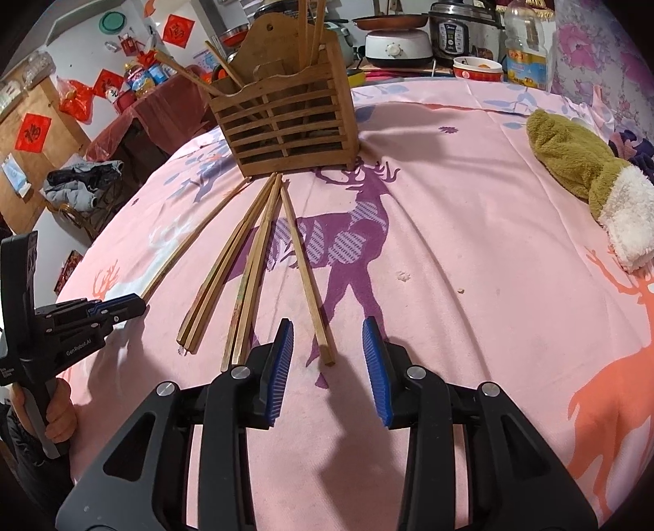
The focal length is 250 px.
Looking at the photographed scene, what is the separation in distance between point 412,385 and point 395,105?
0.41 meters

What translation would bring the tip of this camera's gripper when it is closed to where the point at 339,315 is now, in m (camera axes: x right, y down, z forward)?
(0.006, -0.004, 0.020)

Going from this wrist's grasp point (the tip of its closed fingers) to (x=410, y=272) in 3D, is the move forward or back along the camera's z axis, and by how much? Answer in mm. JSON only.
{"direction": "forward", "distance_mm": 24}

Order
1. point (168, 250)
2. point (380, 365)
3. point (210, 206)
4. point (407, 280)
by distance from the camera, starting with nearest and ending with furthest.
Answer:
point (380, 365)
point (407, 280)
point (168, 250)
point (210, 206)

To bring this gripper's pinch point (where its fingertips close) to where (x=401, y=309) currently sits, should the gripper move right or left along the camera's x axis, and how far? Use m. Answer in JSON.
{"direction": "right", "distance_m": 0.041}

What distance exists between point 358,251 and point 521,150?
24.1cm

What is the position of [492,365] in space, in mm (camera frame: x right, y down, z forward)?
(86, 55, 103)

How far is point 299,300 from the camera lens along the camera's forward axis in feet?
0.54

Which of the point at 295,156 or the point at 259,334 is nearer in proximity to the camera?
the point at 259,334

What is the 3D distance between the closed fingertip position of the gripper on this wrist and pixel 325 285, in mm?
42

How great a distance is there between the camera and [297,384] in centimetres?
12.8

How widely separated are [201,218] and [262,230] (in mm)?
105

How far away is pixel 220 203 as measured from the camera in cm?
27.8

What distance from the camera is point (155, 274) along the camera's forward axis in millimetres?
227

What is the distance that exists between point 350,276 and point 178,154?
62.9 centimetres

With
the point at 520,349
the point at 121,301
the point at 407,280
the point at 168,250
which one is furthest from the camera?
the point at 168,250

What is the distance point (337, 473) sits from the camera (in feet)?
0.30

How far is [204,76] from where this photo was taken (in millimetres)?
1479

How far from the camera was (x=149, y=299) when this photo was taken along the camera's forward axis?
20.5cm

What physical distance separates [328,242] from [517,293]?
0.455 feet

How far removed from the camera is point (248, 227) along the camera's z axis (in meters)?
0.23

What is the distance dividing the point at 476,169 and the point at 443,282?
0.14 m

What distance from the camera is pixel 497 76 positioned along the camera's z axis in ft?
1.08

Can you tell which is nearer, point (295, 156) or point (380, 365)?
point (380, 365)

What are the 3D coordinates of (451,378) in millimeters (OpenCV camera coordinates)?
(63, 59, 106)

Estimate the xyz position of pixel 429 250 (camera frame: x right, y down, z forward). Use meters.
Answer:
(0.068, -0.007, 0.158)

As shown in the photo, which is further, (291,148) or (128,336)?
(291,148)
